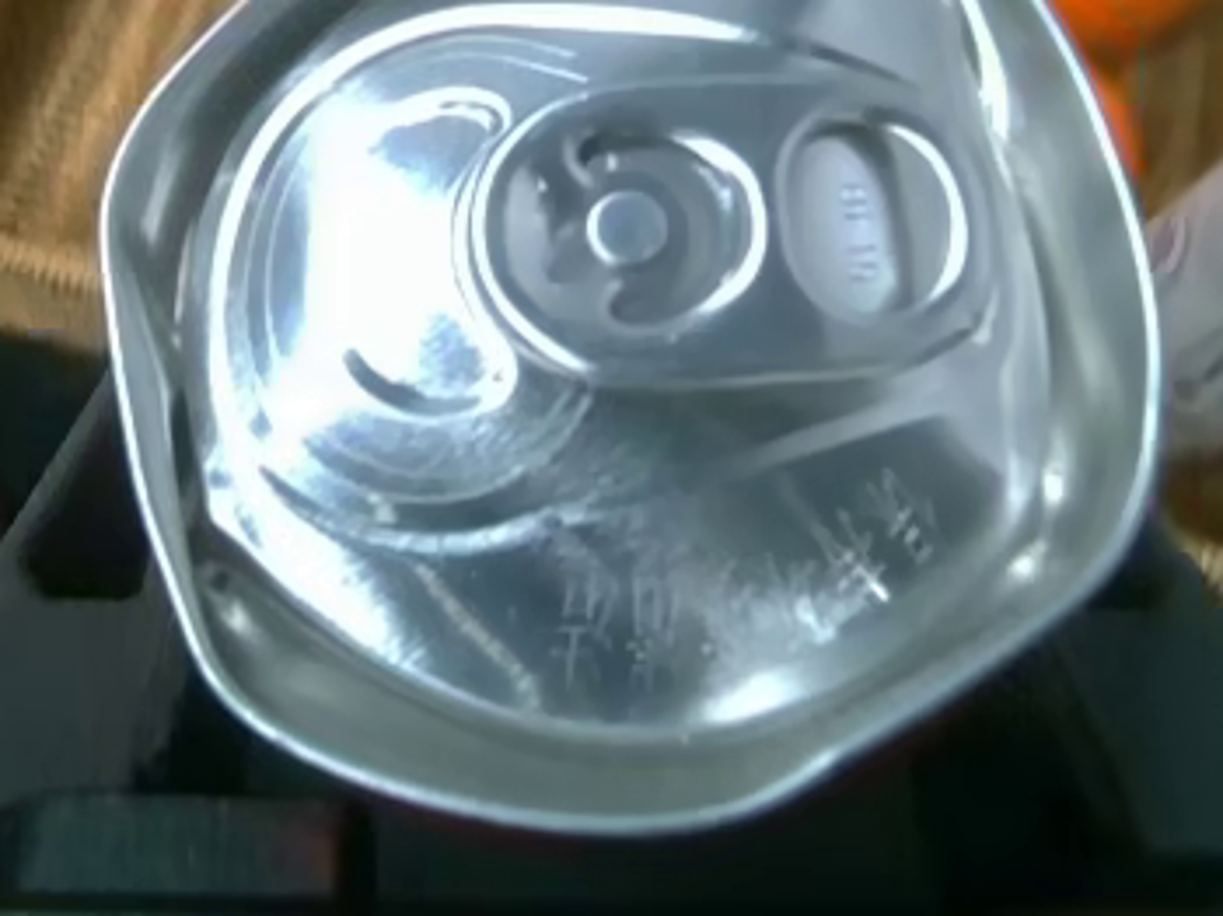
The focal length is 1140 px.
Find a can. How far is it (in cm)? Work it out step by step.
Pixel: (634, 340)
Opposite edges: (134, 465), (1130, 200)
Span in pixels = √((1130 − 134)² + (465 − 200)²) = 1031 px
True span ≈ 8.6 cm
Depth = focal length × true span / span in pixels = 1140 × 8.6 / 1031 = 9.5 cm
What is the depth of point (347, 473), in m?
0.091
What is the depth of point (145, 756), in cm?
8.2
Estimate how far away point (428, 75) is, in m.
0.103
